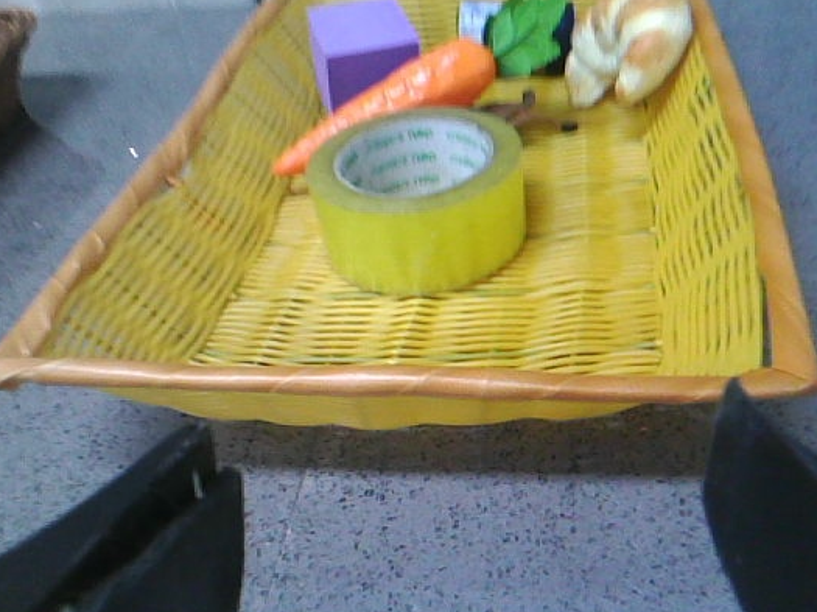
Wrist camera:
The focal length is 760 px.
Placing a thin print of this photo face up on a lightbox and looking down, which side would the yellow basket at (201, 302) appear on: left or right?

left

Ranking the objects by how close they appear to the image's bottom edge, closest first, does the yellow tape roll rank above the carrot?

yes

